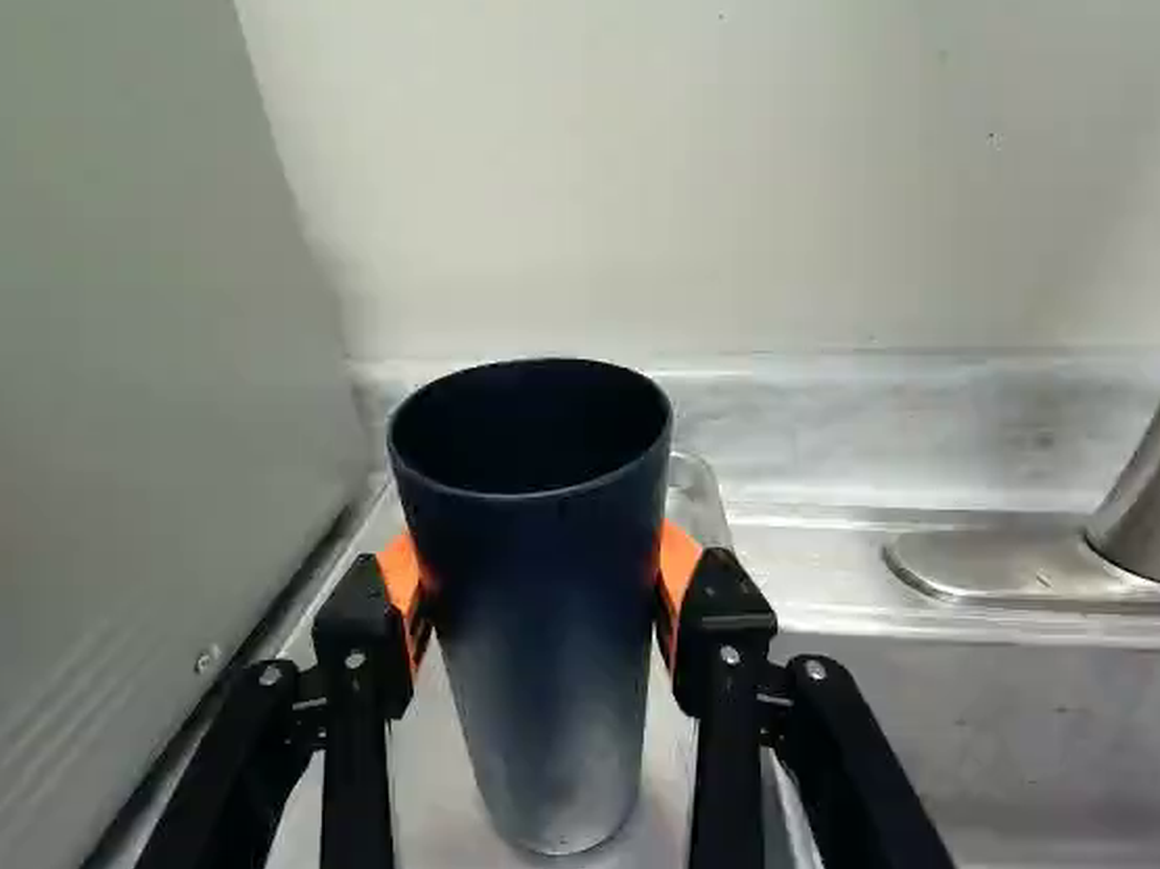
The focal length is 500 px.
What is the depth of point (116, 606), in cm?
19.0
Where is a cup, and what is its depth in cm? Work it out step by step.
Position in the image: (529, 464)
Edge pixels: (529, 360), (529, 849)
Size in pixels = 849 - 360 = 489 px
Real size ≈ 16.9 cm
Depth = focal length × real size / size in pixels = 500 × 16.9 / 489 = 17.3 cm
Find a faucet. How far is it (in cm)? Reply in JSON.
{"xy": [1046, 569], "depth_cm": 27.5}
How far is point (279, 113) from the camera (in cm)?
32.7
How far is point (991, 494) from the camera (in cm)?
34.4
